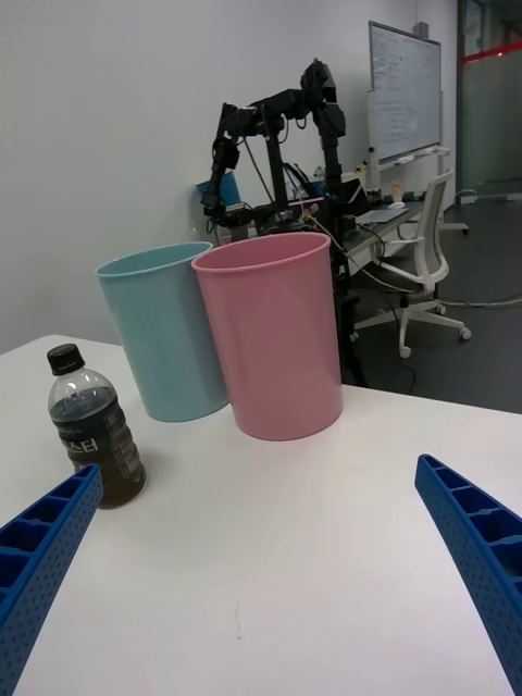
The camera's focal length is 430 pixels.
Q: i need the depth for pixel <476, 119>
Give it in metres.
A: Somewhere near 5.694 m.
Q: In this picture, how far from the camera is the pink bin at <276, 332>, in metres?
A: 0.463 m.
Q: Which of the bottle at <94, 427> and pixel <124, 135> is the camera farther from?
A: That's pixel <124, 135>.
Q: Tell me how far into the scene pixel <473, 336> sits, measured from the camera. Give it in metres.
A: About 2.448 m.
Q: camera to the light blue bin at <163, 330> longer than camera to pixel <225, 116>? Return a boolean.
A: False
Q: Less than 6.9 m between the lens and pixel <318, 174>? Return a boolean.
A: True
